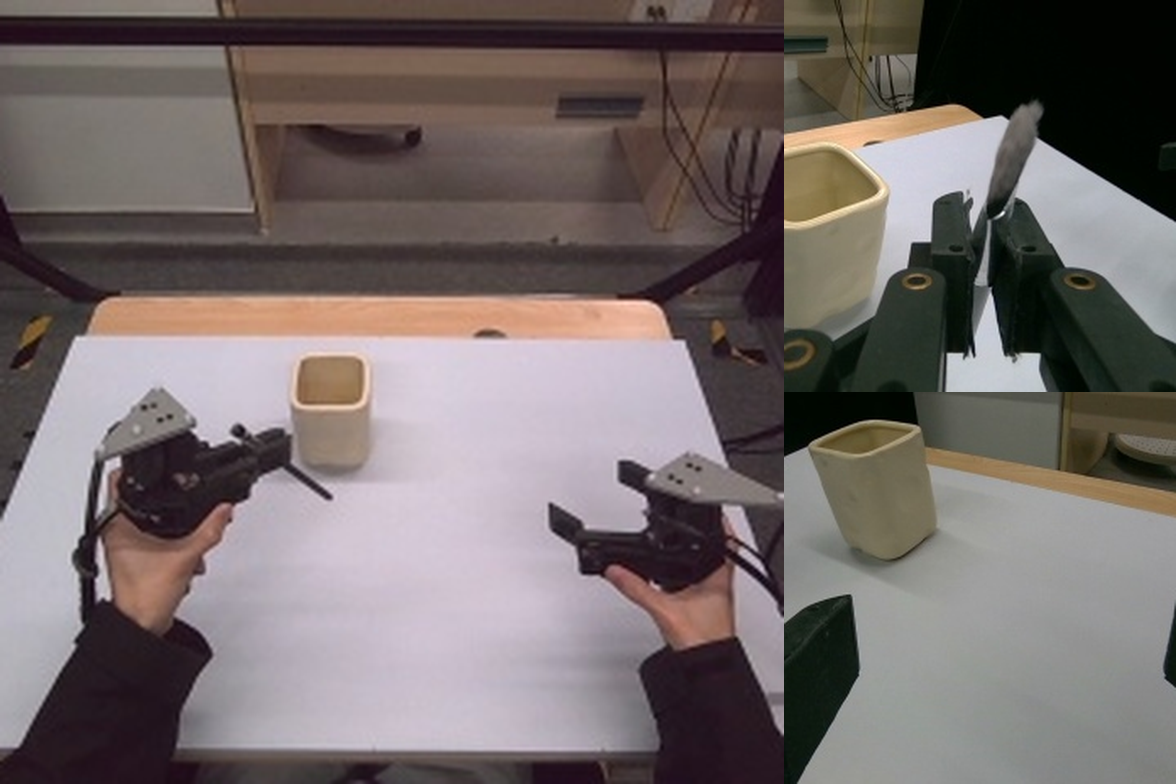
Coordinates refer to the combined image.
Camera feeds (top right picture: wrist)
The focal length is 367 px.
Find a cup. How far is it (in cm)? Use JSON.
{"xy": [810, 245], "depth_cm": 20.9}
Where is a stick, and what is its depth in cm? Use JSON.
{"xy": [1011, 159], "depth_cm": 8.0}
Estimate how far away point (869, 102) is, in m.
1.825
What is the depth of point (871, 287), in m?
0.287
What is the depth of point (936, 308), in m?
0.063
